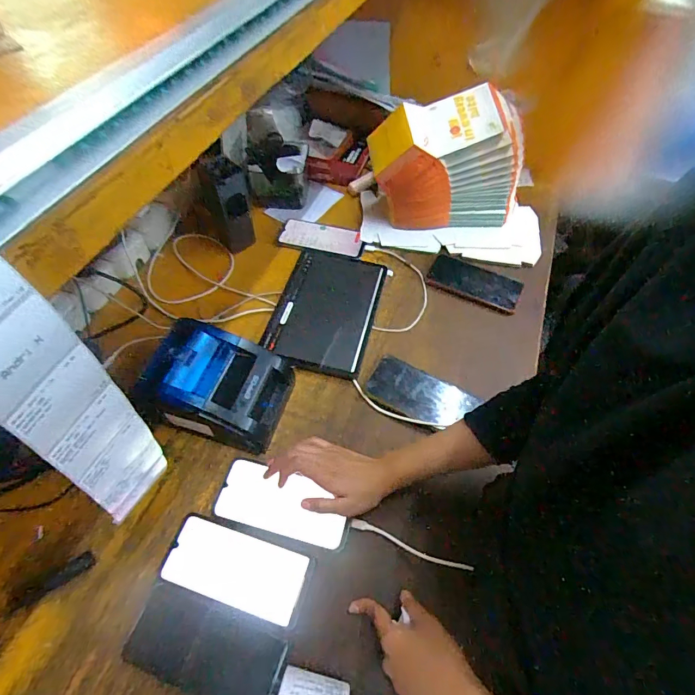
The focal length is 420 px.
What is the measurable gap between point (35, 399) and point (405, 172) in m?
0.631

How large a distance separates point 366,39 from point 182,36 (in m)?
0.646

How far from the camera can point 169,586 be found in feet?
1.544

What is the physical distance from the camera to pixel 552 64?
787mm

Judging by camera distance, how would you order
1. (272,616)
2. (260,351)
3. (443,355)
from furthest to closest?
(443,355) > (260,351) > (272,616)

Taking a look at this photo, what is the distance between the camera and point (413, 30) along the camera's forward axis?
0.788 meters

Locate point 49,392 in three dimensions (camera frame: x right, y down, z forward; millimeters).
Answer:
(-178, 27, 250)

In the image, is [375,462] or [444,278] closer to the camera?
[375,462]

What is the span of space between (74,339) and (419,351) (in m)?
0.503

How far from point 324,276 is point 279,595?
491mm

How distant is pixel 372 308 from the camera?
0.714 m

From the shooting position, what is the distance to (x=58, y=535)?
1.652 ft

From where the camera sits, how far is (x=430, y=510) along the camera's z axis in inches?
20.03

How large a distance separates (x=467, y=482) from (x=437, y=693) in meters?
0.209

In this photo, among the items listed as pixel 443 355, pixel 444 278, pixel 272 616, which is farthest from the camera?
pixel 444 278

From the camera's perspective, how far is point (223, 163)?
0.665 metres

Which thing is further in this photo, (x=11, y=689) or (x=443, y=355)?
(x=443, y=355)

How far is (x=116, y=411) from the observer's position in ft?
1.025

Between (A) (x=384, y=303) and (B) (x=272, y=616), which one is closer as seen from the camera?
(B) (x=272, y=616)

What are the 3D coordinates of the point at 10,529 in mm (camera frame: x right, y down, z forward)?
(-408, 220, 504)

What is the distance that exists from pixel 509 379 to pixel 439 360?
0.107 metres

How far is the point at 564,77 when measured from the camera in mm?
798

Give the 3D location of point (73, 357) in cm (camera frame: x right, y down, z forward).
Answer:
(-17.1, 0.6, 26.1)
